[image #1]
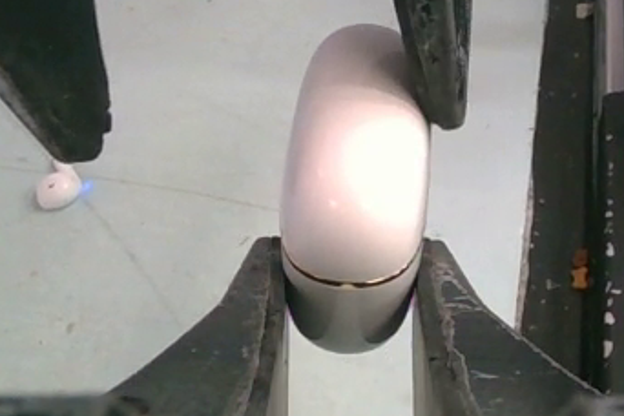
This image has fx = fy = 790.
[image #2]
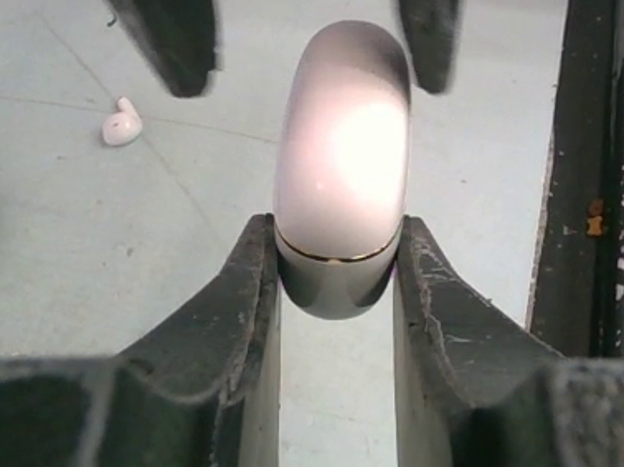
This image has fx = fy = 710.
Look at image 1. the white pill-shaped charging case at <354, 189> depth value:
4.5 in
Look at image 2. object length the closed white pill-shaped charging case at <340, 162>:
2.1 in
